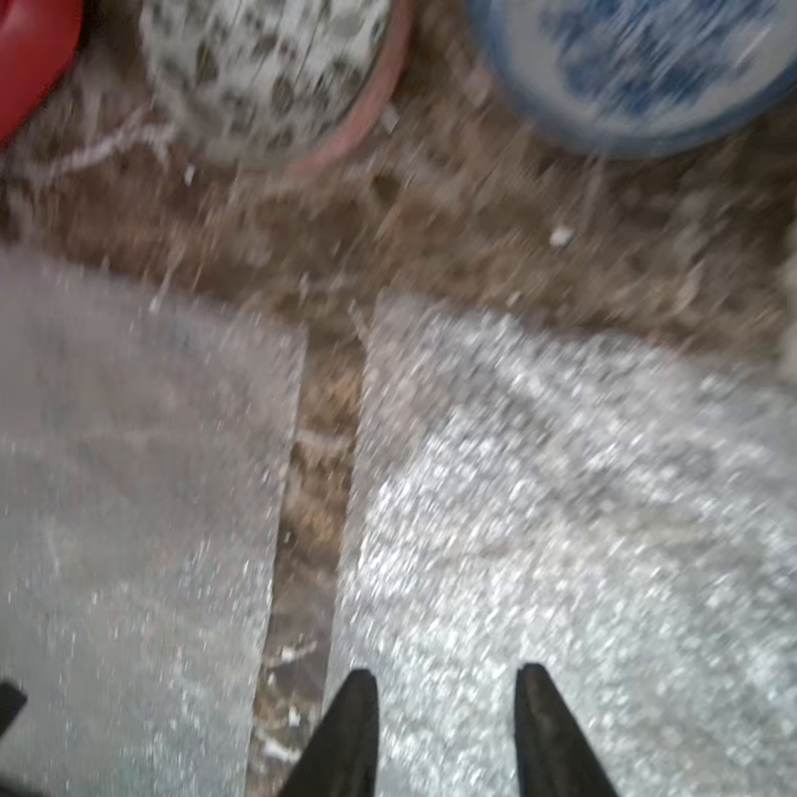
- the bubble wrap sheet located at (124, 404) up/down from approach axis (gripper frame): Down: 4 centimeters
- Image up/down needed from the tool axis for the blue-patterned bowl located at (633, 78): Up
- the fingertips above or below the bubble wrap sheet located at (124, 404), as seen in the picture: Below
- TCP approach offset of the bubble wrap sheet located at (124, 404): 21 centimeters
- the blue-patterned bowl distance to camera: 18 centimeters
